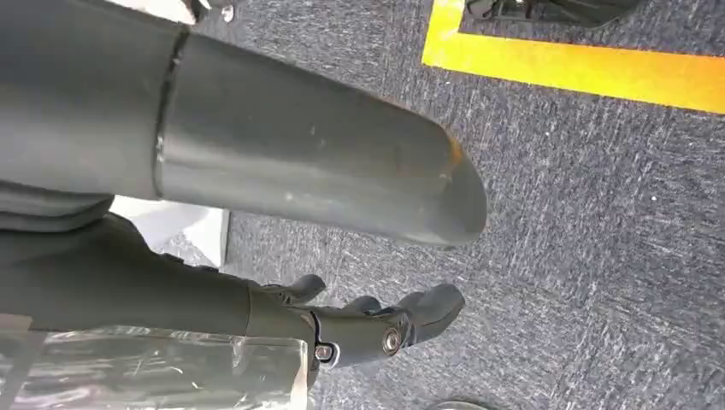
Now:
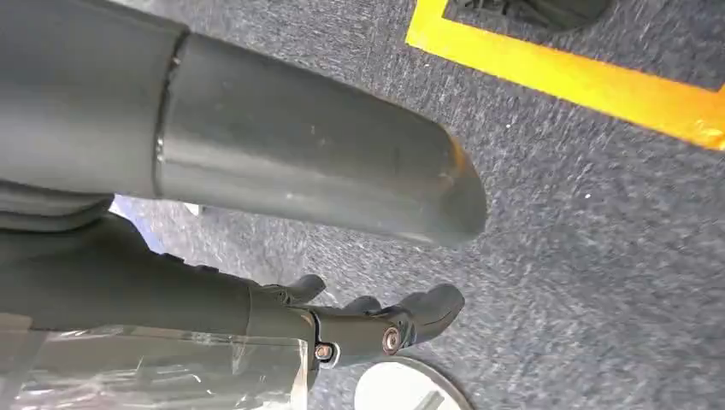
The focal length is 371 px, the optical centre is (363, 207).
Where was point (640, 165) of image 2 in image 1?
[714, 156]
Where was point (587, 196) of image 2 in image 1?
[653, 198]
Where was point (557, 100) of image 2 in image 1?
[600, 98]
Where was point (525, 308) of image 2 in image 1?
[596, 334]
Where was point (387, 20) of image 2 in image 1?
[400, 44]
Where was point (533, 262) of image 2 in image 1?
[598, 280]
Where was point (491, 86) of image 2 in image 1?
[521, 94]
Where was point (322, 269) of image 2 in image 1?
hidden
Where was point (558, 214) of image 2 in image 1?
[621, 223]
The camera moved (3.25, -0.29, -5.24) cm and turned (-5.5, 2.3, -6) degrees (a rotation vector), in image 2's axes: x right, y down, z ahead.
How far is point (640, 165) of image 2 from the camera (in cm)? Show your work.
Match in image 1: (714, 156)
Lens distortion: small
With the camera's turn undone = (714, 156) rotated by (5.5, -2.3, 6) degrees = (696, 157)
Disparity in x = 696 - 640 = 56 px
Pixels from centre = 696 - 363 = 333 px
Depth = (focal length * move right - pixels from centre * move ahead) / disparity = (371 * 3.25 - 333 * (-5.24)) / 56 = (1205.75 - (-1744.92)) / 56 = 2950.67 / 56 = 52.7 cm
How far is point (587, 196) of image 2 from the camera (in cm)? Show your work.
Match in image 1: (653, 198)
Lens distortion: small
With the camera's turn undone = (653, 198) rotated by (5.5, -2.3, 6) degrees = (632, 192)
Disparity in x = 632 - 587 = 45 px
Pixels from centre = 632 - 363 = 269 px
Depth = (focal length * move right - pixels from centre * move ahead) / disparity = (371 * 3.25 - 269 * (-5.24)) / 45 = (1205.75 - (-1409.56)) / 45 = 2615.31 / 45 = 58.1 cm
